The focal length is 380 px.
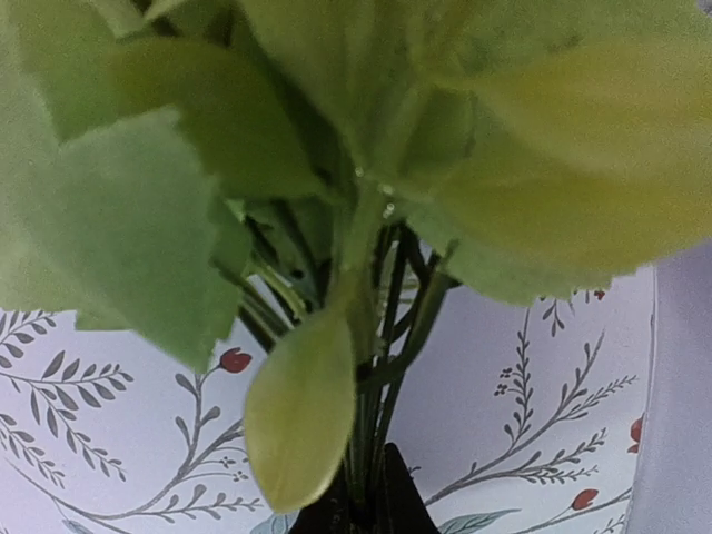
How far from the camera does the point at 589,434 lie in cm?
10.3

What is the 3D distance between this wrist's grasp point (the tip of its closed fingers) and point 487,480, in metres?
0.041

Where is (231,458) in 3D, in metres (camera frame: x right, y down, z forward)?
(-0.037, 0.056, 0.096)

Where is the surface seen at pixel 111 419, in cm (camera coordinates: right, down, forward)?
(-7.7, 4.8, 9.4)

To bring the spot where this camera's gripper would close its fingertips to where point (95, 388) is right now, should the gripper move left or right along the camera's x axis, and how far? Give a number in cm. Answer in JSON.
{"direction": "left", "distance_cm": 8.4}

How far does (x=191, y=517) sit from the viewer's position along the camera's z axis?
0.093 meters

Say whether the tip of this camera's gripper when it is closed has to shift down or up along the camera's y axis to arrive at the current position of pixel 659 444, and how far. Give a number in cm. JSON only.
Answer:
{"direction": "down", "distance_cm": 1.8}

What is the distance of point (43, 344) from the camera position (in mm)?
95

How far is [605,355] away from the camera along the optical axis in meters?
0.105

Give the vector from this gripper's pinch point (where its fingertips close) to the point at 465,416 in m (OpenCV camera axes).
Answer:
(0.030, -0.009, 0.008)

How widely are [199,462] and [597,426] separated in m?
0.128

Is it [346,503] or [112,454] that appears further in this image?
[112,454]

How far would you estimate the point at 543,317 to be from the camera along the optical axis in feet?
0.344

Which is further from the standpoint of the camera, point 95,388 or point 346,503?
point 95,388

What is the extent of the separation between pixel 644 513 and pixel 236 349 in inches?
6.75

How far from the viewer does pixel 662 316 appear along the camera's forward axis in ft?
0.355

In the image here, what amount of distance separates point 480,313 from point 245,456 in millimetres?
79

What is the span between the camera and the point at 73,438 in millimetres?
92

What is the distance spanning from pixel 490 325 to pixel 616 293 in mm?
50

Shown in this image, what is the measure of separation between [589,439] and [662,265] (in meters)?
0.069

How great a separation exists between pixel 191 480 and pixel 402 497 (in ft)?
0.223

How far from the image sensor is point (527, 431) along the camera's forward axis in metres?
0.102

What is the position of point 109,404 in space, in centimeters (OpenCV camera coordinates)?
(-7.7, 4.3, 9.5)

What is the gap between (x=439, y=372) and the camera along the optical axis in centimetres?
10.2
